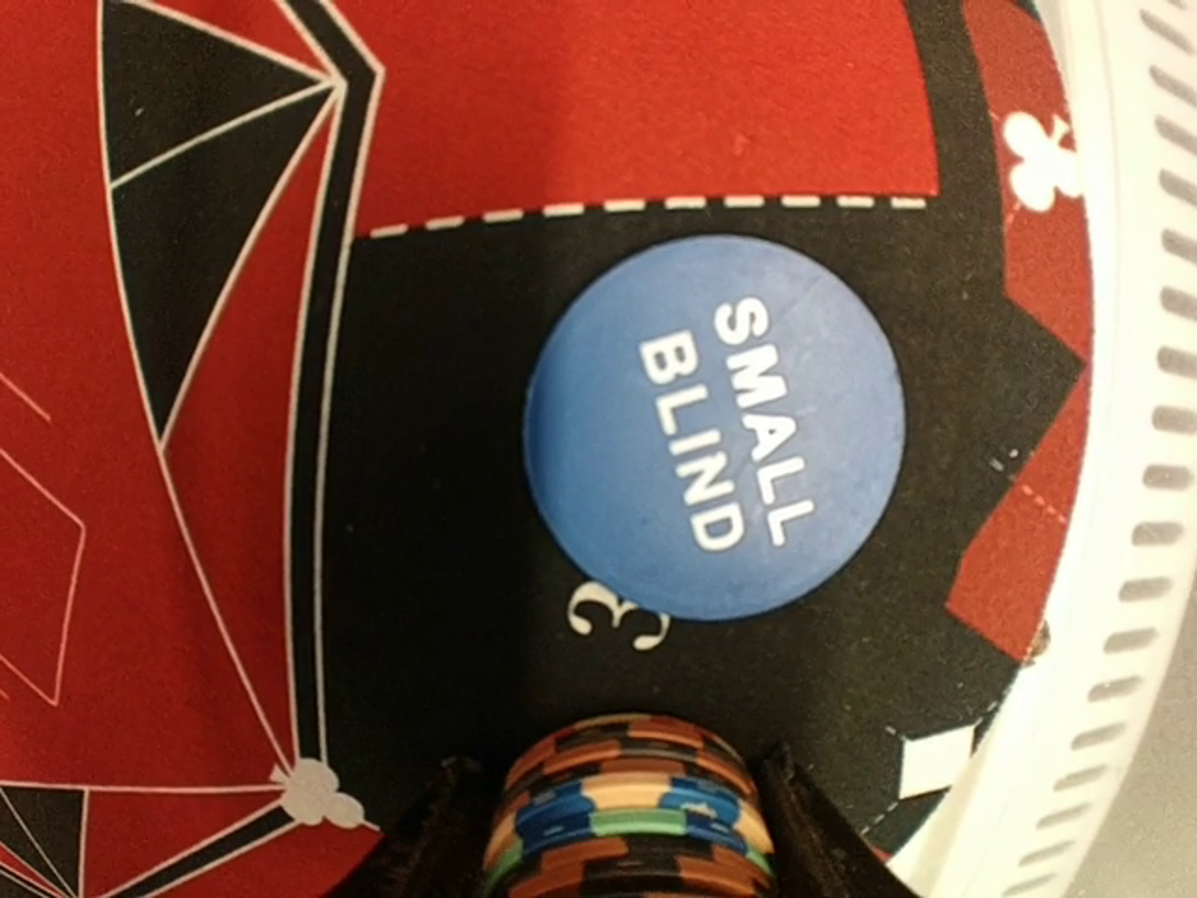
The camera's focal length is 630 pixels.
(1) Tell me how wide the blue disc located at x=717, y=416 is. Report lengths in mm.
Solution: 48
